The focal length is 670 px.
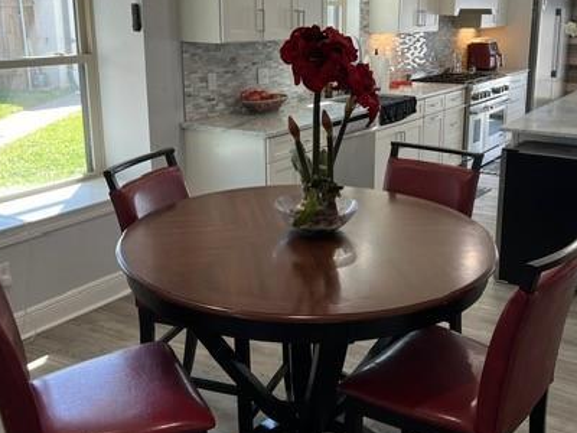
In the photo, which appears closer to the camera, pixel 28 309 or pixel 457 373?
pixel 457 373

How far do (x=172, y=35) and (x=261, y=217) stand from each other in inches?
75.2

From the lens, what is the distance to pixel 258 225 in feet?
7.26

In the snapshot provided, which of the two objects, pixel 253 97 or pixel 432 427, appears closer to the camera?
pixel 432 427

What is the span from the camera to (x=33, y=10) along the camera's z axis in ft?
11.4

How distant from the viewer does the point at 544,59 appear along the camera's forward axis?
786 centimetres

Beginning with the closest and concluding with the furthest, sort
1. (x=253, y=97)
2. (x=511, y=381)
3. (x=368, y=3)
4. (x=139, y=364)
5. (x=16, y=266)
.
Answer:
(x=511, y=381)
(x=139, y=364)
(x=16, y=266)
(x=253, y=97)
(x=368, y=3)

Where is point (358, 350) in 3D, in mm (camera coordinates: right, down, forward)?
(321, 606, 3081)

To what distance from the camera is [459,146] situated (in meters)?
6.25

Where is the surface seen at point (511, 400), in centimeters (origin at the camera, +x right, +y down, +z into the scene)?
(54, 44, 161)

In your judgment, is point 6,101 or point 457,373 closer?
point 457,373

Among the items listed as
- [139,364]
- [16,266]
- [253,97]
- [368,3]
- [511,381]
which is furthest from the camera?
[368,3]

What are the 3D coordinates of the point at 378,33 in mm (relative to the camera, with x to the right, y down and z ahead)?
(782, -1587, 5712)

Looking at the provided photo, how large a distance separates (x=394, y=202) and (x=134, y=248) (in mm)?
958

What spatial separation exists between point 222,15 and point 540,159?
6.24 ft

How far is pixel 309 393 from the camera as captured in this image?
2.05 m

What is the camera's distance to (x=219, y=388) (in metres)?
2.41

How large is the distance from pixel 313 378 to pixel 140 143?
2190 millimetres

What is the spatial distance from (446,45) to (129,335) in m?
4.91

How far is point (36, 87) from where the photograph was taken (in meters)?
3.57

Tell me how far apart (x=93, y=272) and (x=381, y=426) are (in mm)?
1791

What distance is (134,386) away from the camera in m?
1.79

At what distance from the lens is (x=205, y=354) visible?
3.10m
